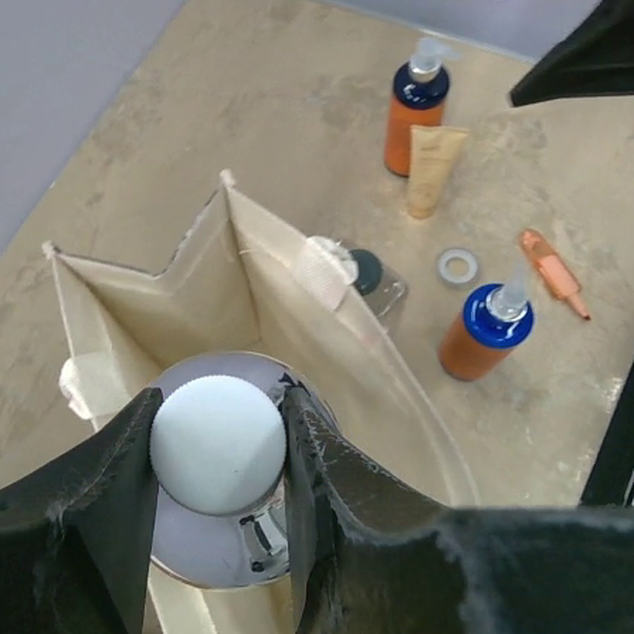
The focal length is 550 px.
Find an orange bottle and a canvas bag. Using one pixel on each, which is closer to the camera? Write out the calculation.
Orange bottle: pixel (423, 80), depth ≈ 52.0 cm
Canvas bag: pixel (237, 287), depth ≈ 42.9 cm
Comparison: 42.9 < 52.0
Closer: canvas bag
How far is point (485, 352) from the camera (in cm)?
46.5
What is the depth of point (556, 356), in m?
0.56
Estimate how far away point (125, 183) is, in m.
0.71
